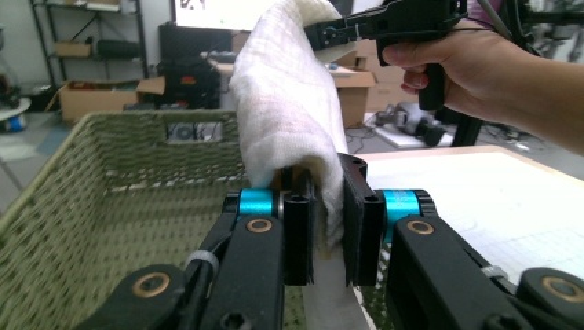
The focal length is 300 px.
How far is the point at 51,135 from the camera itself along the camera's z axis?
7.076ft

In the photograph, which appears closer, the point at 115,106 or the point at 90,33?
the point at 115,106

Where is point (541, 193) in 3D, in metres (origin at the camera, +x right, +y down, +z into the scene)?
(0.467, 0.053, 0.554)

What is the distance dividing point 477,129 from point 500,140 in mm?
1805

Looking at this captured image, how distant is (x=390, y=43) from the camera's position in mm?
267

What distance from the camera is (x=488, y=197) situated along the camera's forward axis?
0.53 m

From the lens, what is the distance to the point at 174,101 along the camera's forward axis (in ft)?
9.01

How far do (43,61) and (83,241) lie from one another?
119.67 inches

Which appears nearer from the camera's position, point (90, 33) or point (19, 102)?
point (19, 102)

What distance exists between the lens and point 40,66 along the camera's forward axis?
2511 mm

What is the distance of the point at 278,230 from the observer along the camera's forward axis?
0.07m

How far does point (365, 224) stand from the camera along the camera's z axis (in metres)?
0.08

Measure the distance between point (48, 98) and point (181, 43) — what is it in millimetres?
1196

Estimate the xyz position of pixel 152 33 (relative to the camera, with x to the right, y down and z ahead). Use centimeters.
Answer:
(-128.6, -121.0, 272.6)

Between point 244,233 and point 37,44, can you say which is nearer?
point 244,233

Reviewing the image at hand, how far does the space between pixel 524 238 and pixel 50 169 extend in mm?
575

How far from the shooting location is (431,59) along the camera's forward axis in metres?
0.26

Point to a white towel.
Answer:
(289,103)
